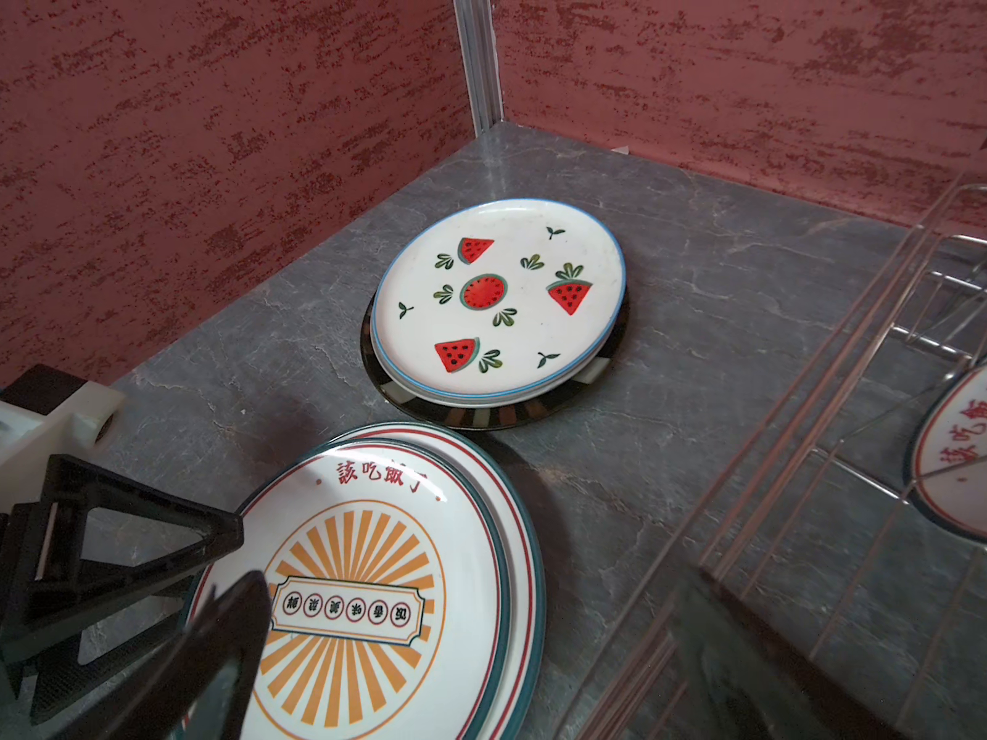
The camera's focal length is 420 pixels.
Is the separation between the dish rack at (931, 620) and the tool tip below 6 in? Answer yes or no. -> no
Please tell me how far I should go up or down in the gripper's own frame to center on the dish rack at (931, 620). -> down: 4.1 in
